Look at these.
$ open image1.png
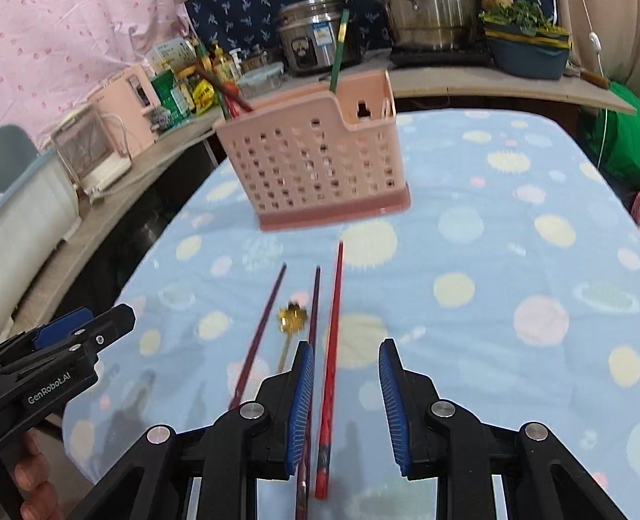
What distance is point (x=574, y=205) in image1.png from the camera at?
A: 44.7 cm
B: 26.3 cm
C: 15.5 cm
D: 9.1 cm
B
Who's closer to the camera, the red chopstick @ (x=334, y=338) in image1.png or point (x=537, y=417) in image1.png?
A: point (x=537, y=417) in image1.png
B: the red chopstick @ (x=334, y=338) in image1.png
A
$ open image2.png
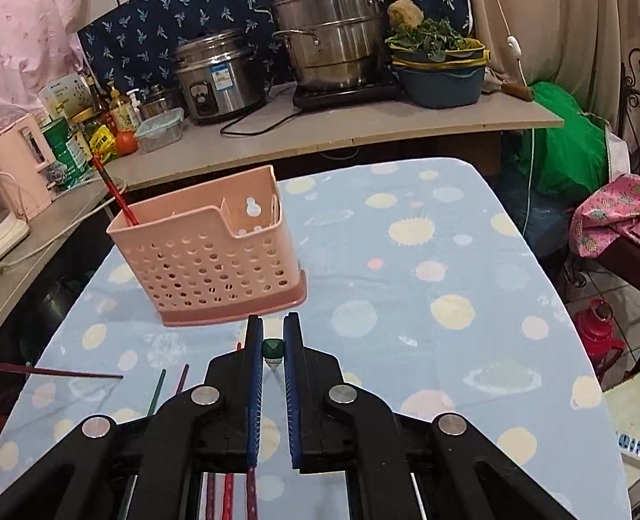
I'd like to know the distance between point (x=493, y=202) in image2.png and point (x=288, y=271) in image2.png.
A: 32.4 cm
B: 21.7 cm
A
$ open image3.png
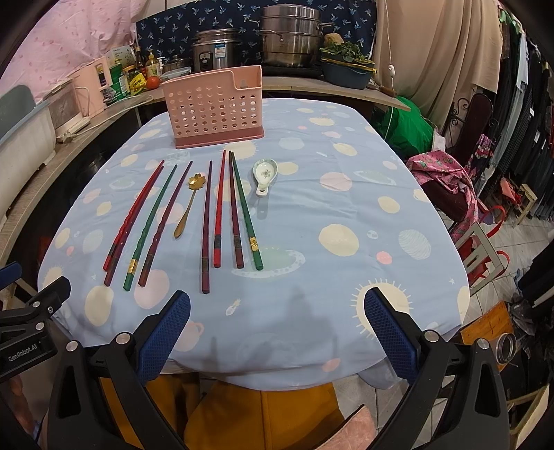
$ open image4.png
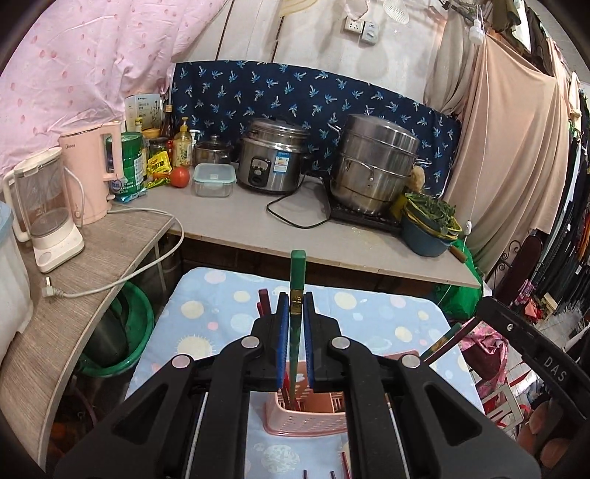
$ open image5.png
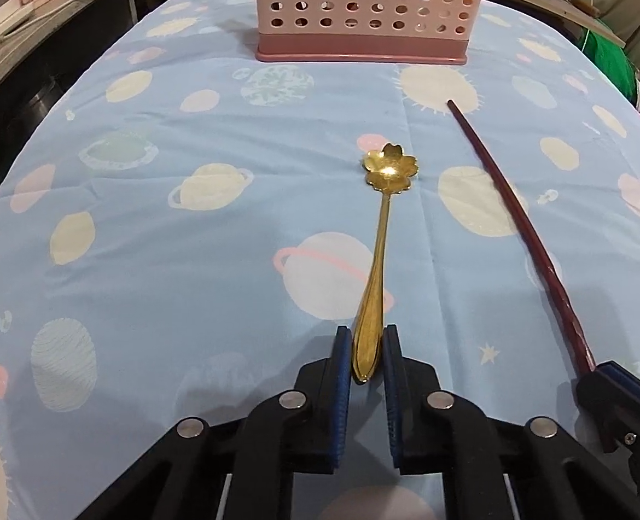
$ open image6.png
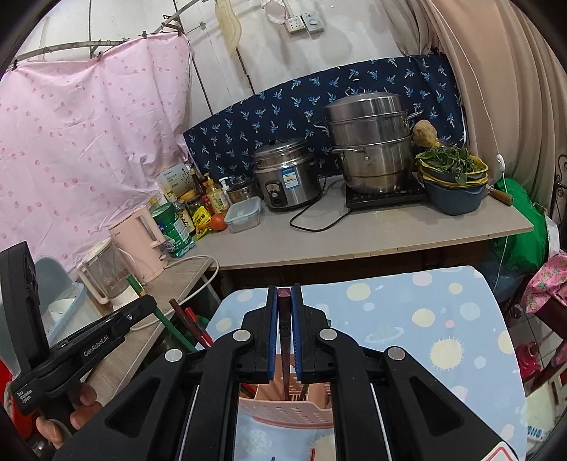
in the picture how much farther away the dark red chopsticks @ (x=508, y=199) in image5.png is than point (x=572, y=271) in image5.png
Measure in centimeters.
2.1 cm.
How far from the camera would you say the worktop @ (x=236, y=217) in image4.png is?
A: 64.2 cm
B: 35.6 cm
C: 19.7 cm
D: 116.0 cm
A
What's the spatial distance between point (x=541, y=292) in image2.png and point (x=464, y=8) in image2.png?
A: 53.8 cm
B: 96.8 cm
B
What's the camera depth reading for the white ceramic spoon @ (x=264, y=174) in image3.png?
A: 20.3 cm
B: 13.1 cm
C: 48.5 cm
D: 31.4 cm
D
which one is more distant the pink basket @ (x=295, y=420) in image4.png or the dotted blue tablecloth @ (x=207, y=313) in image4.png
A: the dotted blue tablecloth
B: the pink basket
A
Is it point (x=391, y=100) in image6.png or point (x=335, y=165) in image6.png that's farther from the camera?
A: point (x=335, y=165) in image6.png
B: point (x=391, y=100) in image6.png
A
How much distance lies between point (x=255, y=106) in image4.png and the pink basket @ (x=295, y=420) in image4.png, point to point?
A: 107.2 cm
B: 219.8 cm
A
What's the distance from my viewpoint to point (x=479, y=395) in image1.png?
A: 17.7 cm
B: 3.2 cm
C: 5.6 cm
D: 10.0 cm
A
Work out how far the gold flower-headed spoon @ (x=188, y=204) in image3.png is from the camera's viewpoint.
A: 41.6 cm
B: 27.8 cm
B
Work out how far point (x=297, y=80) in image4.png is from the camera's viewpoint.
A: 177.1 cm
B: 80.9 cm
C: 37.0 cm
B
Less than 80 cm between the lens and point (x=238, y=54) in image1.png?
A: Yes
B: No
B
